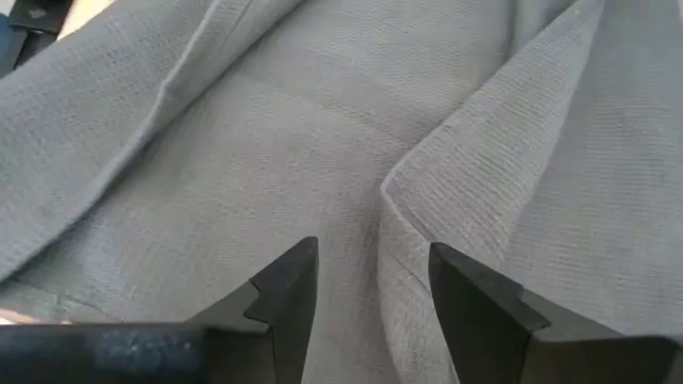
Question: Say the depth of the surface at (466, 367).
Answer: 80 millimetres

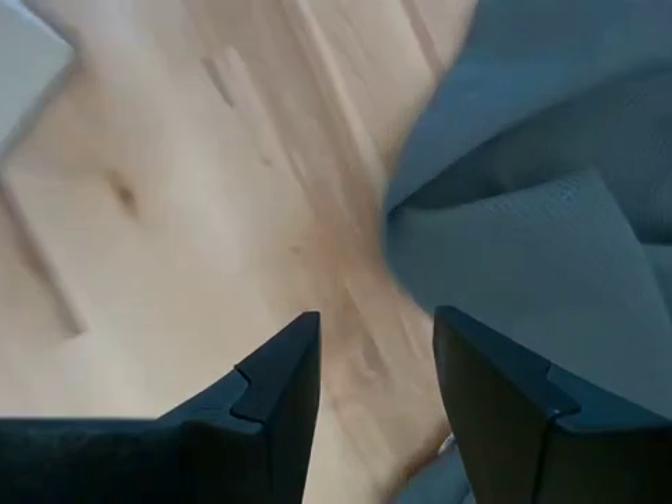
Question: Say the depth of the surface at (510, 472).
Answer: 68 millimetres

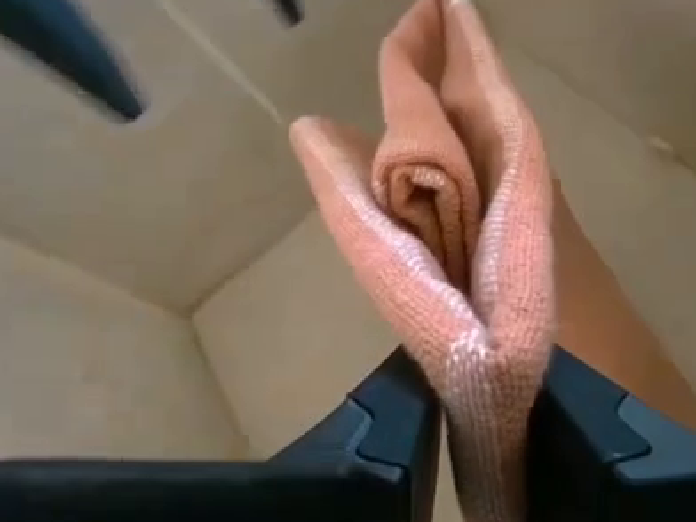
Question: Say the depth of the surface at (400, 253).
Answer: 89 millimetres

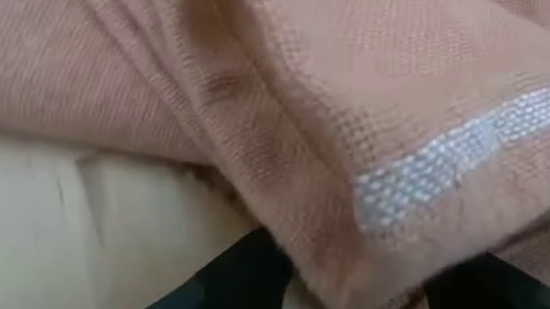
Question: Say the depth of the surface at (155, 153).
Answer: 102 millimetres

